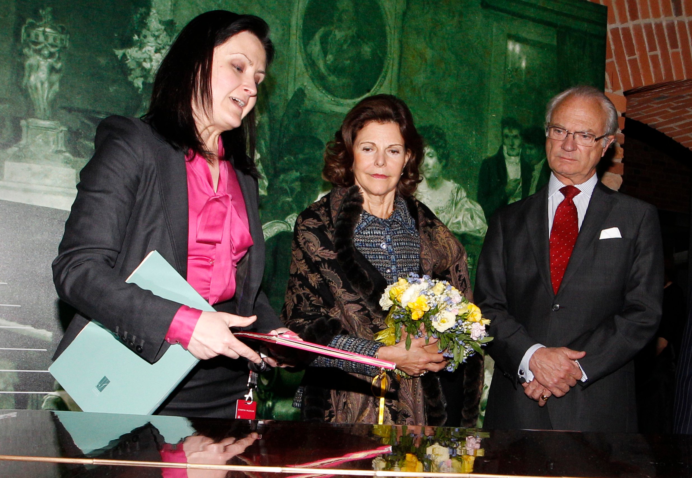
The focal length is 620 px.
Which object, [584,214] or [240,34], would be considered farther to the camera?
[584,214]

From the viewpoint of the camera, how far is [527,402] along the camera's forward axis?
2840mm

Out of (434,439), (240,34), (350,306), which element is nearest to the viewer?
(434,439)

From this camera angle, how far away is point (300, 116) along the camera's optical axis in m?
4.23

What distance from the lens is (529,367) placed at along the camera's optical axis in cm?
277

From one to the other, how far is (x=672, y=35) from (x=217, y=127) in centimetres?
477

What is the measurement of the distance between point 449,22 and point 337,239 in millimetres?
2768

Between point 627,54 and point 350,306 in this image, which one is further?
point 627,54

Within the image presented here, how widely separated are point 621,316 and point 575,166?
0.80m

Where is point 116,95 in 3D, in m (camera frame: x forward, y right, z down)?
(3.65, -1.34, -0.84)

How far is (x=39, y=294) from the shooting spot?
3422mm

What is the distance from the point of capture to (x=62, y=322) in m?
3.46

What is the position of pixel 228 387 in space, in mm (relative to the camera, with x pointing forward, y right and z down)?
(2111, -396, 502)

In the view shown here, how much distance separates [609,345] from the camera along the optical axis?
2703mm

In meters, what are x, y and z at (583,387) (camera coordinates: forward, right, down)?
(2.73, 1.04, 0.65)

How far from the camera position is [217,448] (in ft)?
4.20

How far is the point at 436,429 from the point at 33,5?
10.5 feet

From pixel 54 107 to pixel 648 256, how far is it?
10.4 ft

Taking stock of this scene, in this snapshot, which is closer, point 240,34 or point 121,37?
point 240,34

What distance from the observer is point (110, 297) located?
1.63 metres

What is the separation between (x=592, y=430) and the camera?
2.61m

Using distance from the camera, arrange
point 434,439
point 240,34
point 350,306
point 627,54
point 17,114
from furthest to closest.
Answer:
point 627,54 → point 17,114 → point 350,306 → point 240,34 → point 434,439

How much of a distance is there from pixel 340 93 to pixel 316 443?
337cm
